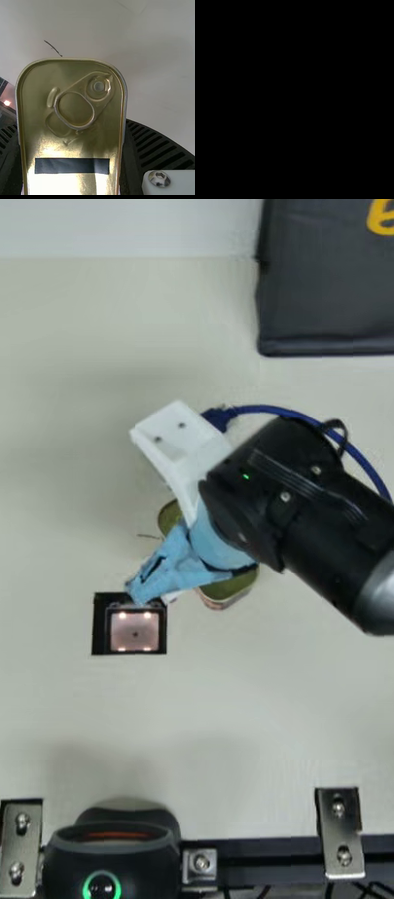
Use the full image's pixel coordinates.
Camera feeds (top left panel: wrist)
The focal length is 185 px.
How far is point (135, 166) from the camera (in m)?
0.077
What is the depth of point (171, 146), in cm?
8.5
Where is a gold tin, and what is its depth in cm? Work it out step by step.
Pixel: (78, 189)
Edge pixels: (19, 141), (123, 141)
Span in pixels = 123 - 19 = 104 px
True span ≈ 5.1 cm
Distance from the camera = focal length × true span / span in pixels = 185 × 5.1 / 104 = 9.1 cm
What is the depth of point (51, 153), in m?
0.091
